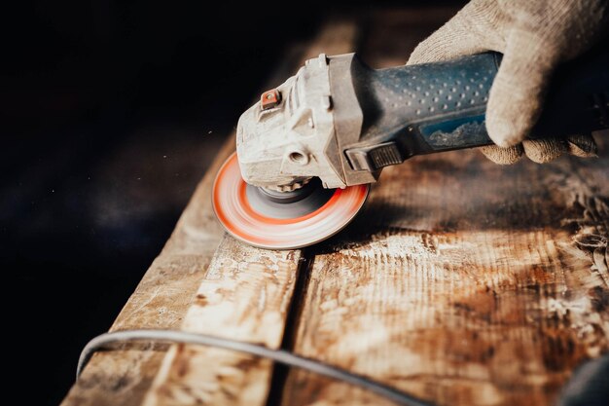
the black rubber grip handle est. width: 6 centimetres.
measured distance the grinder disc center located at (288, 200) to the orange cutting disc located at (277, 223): 2 centimetres.
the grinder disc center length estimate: 7 centimetres.
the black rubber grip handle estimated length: 17 centimetres.
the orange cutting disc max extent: 11 centimetres.
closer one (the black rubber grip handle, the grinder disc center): The black rubber grip handle.
